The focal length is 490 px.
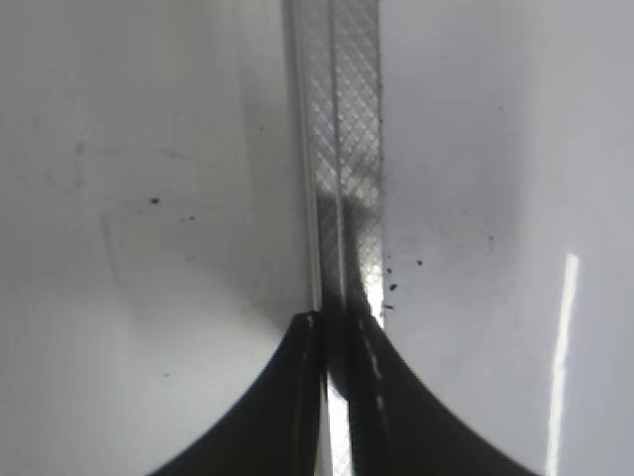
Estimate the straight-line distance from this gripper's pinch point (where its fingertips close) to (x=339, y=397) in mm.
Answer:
12

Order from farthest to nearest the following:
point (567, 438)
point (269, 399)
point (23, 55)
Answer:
1. point (567, 438)
2. point (23, 55)
3. point (269, 399)

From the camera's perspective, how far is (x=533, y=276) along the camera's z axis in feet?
0.420

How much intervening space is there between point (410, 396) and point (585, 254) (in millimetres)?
75

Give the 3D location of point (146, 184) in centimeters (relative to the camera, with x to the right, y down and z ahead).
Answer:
(-3.9, -0.8, 11.2)

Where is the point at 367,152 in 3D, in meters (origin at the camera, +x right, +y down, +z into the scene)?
(0.011, -0.016, 0.111)

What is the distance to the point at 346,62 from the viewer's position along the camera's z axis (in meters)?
0.105

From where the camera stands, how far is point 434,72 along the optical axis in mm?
109

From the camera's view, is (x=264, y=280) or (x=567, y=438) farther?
(x=567, y=438)

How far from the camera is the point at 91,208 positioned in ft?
0.368

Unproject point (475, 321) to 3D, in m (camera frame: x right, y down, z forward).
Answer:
(0.042, 0.026, 0.130)

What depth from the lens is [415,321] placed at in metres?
0.127

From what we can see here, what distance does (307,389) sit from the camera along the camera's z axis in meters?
0.085

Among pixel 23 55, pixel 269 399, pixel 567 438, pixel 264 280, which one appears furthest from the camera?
pixel 567 438

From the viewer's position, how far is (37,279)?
0.115 meters

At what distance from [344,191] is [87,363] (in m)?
0.077

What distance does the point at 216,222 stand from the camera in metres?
0.117

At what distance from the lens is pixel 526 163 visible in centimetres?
11.8

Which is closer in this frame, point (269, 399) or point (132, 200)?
point (269, 399)

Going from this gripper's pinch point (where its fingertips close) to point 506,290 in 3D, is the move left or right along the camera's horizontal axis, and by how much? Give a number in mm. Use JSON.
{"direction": "right", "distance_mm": 47}

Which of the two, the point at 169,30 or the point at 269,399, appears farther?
the point at 169,30

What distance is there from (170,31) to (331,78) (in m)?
0.035

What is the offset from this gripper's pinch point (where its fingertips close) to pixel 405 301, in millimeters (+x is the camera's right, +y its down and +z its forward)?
(20, -15, 5)

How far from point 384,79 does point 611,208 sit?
0.225ft

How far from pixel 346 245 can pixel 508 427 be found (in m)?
0.077

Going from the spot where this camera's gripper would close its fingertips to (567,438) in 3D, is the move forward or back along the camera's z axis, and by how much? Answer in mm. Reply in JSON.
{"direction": "forward", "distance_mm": 26}
